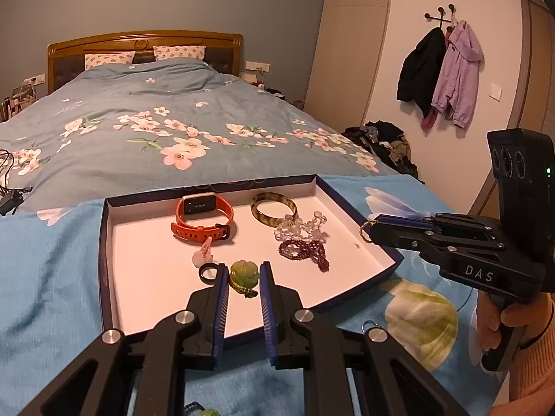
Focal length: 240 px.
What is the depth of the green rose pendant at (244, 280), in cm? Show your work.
Real size ≈ 1.9 cm
Edge pixels: (244, 260), (244, 296)
Apparent size = 296 - 260 = 36 px
Depth = focal length × real size / apparent size = 240 × 1.9 / 36 = 12.7 cm
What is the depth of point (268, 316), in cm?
8.4
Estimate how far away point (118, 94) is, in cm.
93.0
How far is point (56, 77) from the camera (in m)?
1.412
